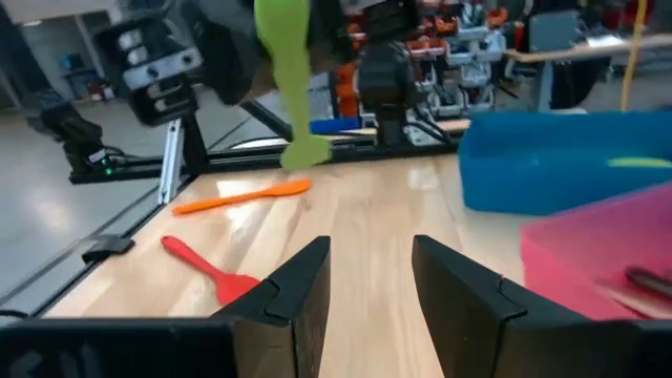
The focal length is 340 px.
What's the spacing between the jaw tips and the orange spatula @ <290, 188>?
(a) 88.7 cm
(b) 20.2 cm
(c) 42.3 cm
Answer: c
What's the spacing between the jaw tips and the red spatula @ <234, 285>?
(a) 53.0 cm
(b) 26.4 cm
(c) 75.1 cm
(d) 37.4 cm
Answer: b
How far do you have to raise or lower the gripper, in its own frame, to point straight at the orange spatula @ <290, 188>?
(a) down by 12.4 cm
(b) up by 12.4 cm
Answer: a
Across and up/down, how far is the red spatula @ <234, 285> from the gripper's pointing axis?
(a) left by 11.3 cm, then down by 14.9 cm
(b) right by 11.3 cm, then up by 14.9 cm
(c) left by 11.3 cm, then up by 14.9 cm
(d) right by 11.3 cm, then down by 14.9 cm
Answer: a
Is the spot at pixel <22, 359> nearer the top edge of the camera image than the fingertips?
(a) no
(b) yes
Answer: a
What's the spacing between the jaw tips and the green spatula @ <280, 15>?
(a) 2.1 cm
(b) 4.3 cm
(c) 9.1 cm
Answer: c
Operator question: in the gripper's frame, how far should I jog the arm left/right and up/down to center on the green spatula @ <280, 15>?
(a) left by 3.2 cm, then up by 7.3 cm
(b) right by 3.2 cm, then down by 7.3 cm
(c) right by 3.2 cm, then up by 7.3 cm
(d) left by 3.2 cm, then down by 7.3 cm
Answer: a
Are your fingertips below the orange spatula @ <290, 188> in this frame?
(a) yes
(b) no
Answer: a
